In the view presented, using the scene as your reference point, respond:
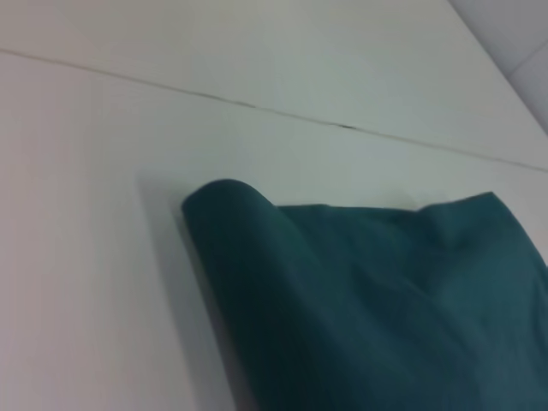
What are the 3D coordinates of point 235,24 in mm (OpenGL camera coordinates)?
(-26, 148, -421)

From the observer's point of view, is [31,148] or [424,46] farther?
[424,46]

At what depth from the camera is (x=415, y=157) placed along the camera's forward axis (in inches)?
18.12

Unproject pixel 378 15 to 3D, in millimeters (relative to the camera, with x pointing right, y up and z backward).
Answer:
(134, 234, -638)

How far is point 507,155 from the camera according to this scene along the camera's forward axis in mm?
596

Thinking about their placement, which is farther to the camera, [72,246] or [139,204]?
[139,204]

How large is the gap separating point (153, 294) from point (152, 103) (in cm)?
12.7

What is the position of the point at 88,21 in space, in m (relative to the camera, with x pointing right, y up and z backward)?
(-0.108, 0.113, -0.318)

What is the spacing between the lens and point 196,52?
36.4 cm

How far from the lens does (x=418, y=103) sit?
1.775 feet

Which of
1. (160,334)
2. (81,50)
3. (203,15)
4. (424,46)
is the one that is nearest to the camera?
(160,334)

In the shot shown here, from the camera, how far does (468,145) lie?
1.798ft

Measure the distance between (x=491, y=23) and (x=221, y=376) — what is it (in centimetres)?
79.2

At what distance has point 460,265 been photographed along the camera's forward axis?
0.33m

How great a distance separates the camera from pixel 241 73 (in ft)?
1.25

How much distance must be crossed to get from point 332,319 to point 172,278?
0.07 meters

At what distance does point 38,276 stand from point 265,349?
0.316 ft

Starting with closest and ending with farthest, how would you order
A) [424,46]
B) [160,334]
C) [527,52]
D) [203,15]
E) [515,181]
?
1. [160,334]
2. [203,15]
3. [515,181]
4. [424,46]
5. [527,52]

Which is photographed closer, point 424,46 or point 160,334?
point 160,334

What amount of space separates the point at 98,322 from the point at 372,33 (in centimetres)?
48.6

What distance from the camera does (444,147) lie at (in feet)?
1.67

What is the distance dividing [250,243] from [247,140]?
112 millimetres

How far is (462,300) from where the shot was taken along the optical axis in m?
0.31
